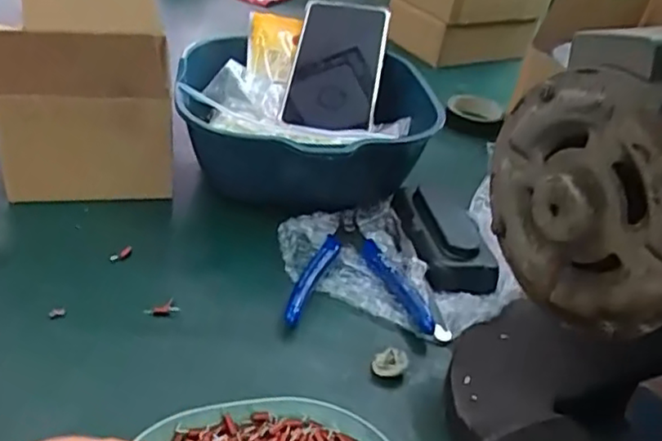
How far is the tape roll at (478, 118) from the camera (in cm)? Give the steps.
Opposite edges: (445, 107), (502, 122)
Real size across the line of sight ≈ 5.7 cm
Size in pixels = √((502 - 445)² + (122 - 107)²) = 59 px
Focal length ≈ 650 px
Depth = focal length × real size / size in pixels = 650 × 5.7 / 59 = 62.8 cm
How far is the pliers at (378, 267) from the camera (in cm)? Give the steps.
Opposite edges: (287, 328), (447, 329)
Real size across the line of sight ≈ 10.7 cm
Size in pixels = √((447 - 287)² + (329 - 328)²) = 160 px
Depth = focal length × real size / size in pixels = 650 × 10.7 / 160 = 43.5 cm
